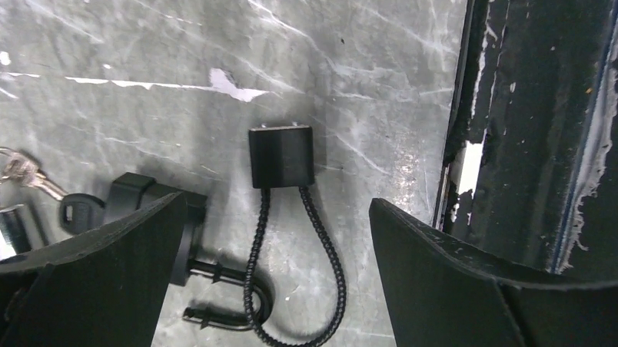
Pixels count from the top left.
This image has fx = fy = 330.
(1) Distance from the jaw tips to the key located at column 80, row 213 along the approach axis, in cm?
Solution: about 1.2 cm
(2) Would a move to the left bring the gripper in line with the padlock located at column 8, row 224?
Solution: yes
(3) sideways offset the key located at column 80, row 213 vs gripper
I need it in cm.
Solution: left: 11.1 cm
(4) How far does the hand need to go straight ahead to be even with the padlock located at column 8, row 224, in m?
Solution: about 0.009 m
